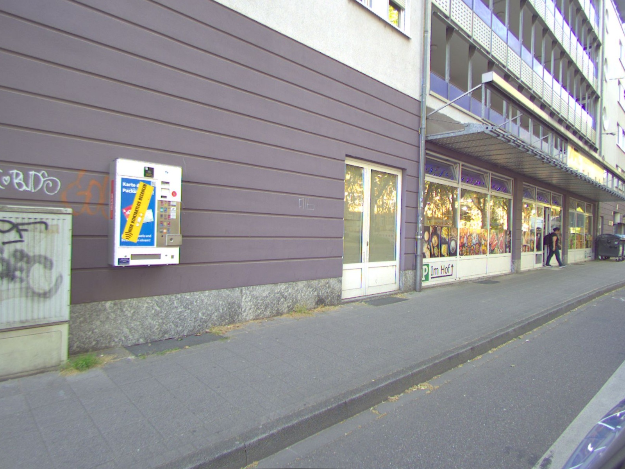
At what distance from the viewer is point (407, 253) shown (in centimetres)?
801

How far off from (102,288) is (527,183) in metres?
14.4

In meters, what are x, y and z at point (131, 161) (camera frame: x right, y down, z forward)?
(-1.81, -0.70, 3.80)

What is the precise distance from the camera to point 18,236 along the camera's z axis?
3.11 meters

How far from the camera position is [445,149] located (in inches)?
358

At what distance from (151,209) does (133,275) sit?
73cm

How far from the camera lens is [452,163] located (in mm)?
10164

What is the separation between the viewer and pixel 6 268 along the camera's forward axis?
3058 mm

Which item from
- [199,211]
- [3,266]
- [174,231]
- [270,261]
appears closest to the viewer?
[3,266]

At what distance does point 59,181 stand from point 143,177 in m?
0.75

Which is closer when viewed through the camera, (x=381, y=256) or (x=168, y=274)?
(x=168, y=274)

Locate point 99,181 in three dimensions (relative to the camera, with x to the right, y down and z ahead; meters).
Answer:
(-2.16, -0.52, 3.85)

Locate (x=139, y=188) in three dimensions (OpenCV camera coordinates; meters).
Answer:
(-1.76, -0.44, 3.87)

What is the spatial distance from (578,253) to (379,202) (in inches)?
642

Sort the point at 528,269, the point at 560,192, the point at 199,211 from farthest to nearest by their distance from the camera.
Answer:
the point at 560,192 > the point at 528,269 > the point at 199,211

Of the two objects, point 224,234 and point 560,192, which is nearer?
point 224,234

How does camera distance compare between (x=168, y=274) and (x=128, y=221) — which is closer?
(x=128, y=221)

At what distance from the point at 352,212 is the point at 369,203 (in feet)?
1.52

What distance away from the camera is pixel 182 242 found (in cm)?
415

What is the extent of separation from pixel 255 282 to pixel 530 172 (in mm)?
11687

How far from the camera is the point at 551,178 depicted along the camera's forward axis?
16.0 meters

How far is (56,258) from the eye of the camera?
10.9 ft

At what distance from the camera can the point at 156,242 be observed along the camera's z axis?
402 centimetres
